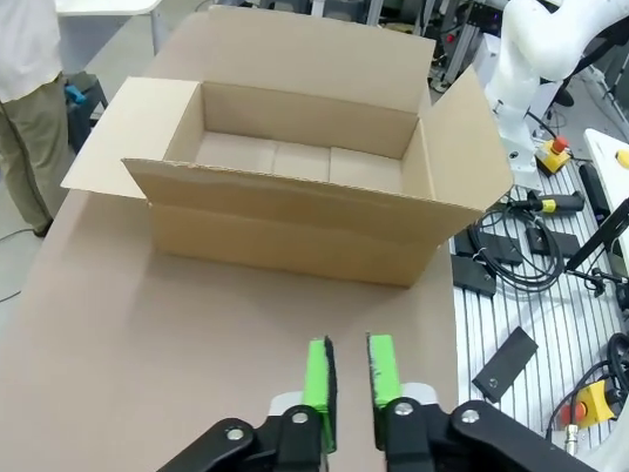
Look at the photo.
Relative to the camera, the spot at (275, 47) sits at a depth of 58.6 centimeters.
Relative to the camera, the spot at (441, 140) sits at a depth of 57.7 centimeters.
Relative to the camera, the spot at (330, 154) sits at a depth of 70.7 centimeters.
Relative to the camera, the spot at (203, 377) sits at a depth of 46.8 centimeters.
Relative to the camera, the spot at (80, 141) sits at a depth of 154.2 centimeters.
Relative to the camera, the spot at (74, 83) sits at a depth of 145.7 centimeters.
The actual distance between the spot at (275, 47) and the spot at (80, 141) is close to 132.3 centimeters.
